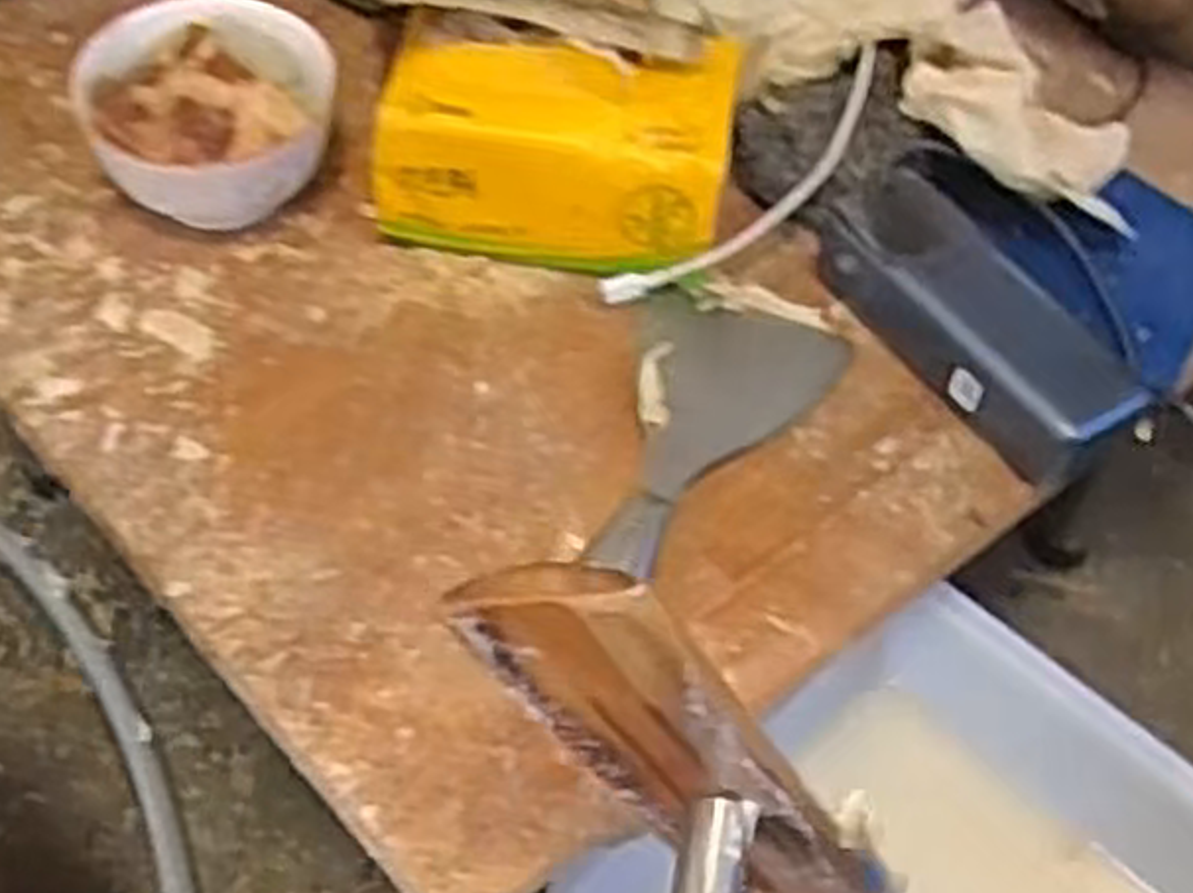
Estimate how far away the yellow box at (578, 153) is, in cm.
67.0
